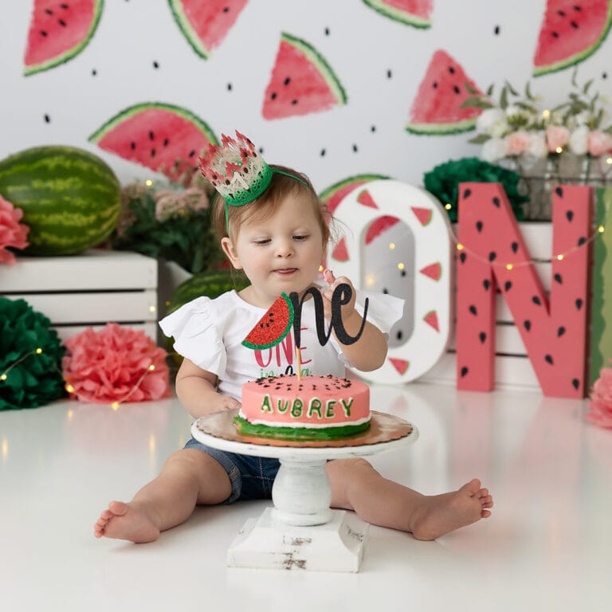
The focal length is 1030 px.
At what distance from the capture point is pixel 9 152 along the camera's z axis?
3.93 m

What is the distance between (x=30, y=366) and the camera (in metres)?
3.18

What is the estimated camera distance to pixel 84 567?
1.81 m

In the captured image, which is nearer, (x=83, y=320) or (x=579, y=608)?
(x=579, y=608)

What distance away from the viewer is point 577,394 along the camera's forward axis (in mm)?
3359

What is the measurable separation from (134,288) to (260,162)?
1.54 metres

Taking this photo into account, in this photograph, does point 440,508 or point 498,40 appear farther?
point 498,40

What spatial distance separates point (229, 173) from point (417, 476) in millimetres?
858

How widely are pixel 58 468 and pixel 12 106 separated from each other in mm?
1921

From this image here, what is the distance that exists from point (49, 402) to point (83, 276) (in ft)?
1.44

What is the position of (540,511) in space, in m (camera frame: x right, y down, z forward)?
(0.49, 0.43, 2.16)

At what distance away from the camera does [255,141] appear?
3947mm

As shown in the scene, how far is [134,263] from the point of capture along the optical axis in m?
3.47

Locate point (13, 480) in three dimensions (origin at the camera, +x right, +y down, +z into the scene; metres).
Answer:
(-0.67, 0.40, 2.37)

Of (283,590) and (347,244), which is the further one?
(347,244)

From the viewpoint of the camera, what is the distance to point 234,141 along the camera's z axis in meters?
2.05

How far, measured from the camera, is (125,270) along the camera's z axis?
3.46 m

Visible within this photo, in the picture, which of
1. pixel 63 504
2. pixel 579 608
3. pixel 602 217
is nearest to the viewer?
pixel 579 608

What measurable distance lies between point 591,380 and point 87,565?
6.57 ft

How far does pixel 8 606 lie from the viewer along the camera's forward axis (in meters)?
1.65

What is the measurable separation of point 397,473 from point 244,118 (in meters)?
1.93

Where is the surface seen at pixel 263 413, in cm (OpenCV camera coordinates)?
(-7, 18, 175)

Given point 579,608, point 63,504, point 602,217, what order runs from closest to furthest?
point 579,608
point 63,504
point 602,217
